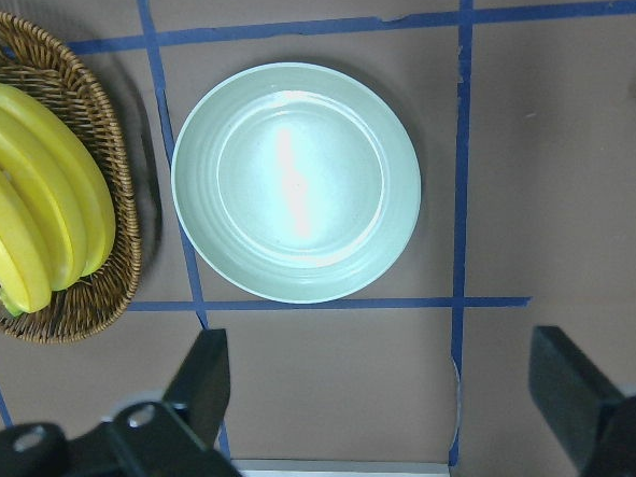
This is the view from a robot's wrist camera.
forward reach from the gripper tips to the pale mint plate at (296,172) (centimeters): 25.8
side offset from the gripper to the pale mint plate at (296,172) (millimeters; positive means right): -54
